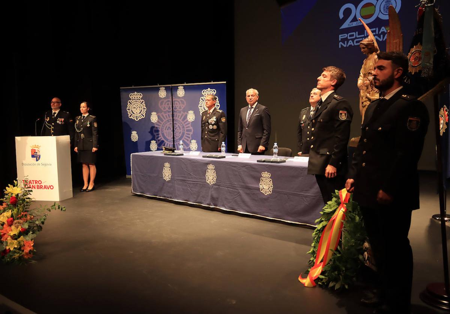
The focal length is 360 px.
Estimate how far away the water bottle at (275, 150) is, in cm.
401.2
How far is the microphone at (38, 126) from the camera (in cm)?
615.2
